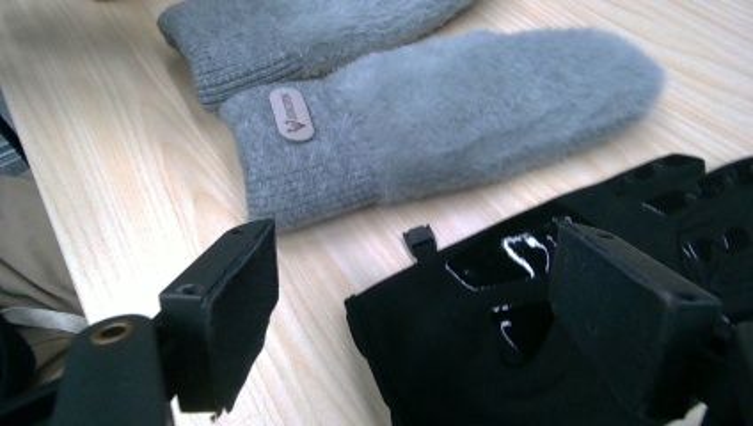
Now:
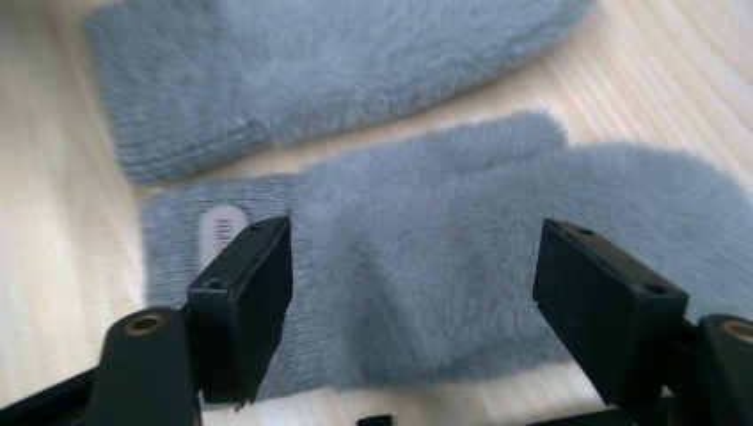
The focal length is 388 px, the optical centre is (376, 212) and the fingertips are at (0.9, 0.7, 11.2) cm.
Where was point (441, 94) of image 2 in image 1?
[414, 27]
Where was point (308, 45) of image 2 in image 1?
[320, 4]
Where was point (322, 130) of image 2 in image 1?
[338, 57]
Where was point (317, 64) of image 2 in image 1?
[328, 14]
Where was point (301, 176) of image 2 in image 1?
[330, 77]
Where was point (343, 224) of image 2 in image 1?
[368, 89]
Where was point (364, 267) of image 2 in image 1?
[387, 107]
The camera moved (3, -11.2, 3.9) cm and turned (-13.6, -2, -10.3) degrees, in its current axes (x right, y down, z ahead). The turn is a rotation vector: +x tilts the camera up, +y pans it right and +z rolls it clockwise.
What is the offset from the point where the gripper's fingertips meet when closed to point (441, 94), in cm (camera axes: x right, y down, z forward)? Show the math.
Same point in image 1: (414, 27)
Lens distortion: small
With the camera's turn undone = (414, 27) rotated by (13.6, 2, 10.3) degrees = (482, -91)
Disparity in y = -91 − 94 = -185 px
Pixels from centre = -91 − 212 = -303 px
Depth = (focal length × move down − pixels from centre × move ahead) / disparity = (388 × (-11.2) − (-303) × 3.9) / (-185) = (-4345.6 − (-1181.7)) / (-185) = -3163.9 / (-185) = 17.1 cm
Right of the camera = (x − centre x) × depth / focal length = (441 − 376) × 17.1 / 388 = 2.9 cm
Down from the camera = (y − centre y) × depth / focal length = (94 − 212) × 17.1 / 388 = -5.2 cm
Offset = (right, down, depth) − fingertips = (2.9, -5.2, 17.1) − (0.9, 0.7, 11.2) = (2.0, -5.9, 5.9) cm
Between the fingers? no
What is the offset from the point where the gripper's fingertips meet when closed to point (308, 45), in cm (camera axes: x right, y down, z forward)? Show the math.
Same point in image 1: (320, 4)
Lens distortion: small
With the camera's turn undone = (320, 4) rotated by (13.6, 2, 10.3) degrees = (379, -141)
Disparity in y = -141 − 45 = -186 px
Pixels from centre = -141 − 212 = -353 px
Depth = (focal length × move down − pixels from centre × move ahead) / disparity = (388 × (-11.2) − (-353) × 3.9) / (-186) = (-4345.6 − (-1376.7)) / (-186) = -2968.9 / (-186) = 16.0 cm
Right of the camera = (x − centre x) × depth / focal length = (308 − 376) × 16.0 / 388 = -2.8 cm
Down from the camera = (y − centre y) × depth / focal length = (45 − 212) × 16.0 / 388 = -6.9 cm
Offset = (right, down, depth) − fingertips = (-2.8, -6.9, 16.0) − (0.9, 0.7, 11.2) = (-3.7, -7.6, 4.8) cm
Between the fingers? no
